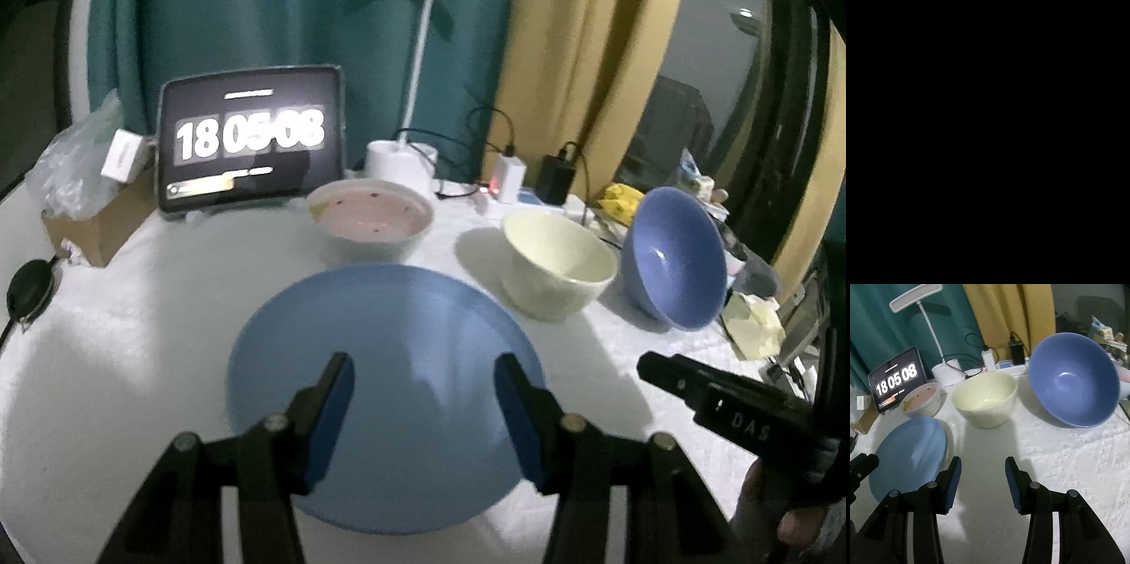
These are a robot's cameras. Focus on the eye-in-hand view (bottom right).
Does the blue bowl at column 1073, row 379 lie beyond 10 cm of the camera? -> Yes
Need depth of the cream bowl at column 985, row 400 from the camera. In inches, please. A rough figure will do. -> About 11 in
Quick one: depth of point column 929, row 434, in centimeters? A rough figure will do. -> About 24 cm
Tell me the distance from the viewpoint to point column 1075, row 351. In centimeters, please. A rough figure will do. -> About 18 cm
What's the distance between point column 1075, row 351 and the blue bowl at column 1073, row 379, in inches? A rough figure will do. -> About 2 in
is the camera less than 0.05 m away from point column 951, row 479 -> No
